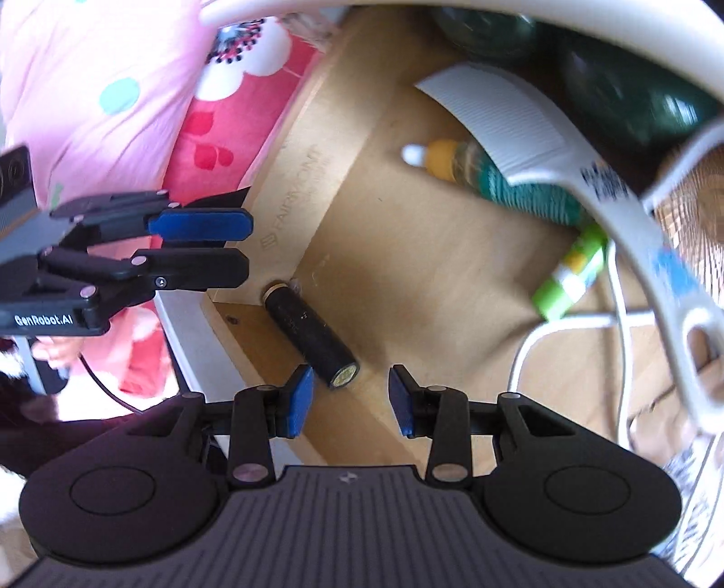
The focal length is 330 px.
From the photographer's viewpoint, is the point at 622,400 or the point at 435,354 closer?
the point at 622,400

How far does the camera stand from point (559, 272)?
13.1 centimetres

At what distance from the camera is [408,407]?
101 mm

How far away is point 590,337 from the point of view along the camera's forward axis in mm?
131

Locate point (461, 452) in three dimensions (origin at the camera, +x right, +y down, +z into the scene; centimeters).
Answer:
(2.3, 3.2, 6.2)

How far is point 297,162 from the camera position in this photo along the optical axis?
7.53 inches

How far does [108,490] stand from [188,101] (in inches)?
20.38

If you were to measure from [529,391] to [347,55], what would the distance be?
0.680 feet

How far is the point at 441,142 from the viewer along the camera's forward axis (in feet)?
0.522

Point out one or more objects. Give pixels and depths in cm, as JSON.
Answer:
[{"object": "black tube", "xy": [310, 337], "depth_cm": 19.6}]

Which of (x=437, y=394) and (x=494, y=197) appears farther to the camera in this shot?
(x=494, y=197)

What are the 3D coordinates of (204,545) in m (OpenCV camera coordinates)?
(-0.021, 0.036, 0.035)

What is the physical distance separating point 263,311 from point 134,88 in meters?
0.348

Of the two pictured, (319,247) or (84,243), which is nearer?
(84,243)

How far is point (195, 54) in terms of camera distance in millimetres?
336

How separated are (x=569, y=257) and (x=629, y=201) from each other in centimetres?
4.3

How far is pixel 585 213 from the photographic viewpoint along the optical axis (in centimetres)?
11.7

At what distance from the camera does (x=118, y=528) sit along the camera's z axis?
34 millimetres
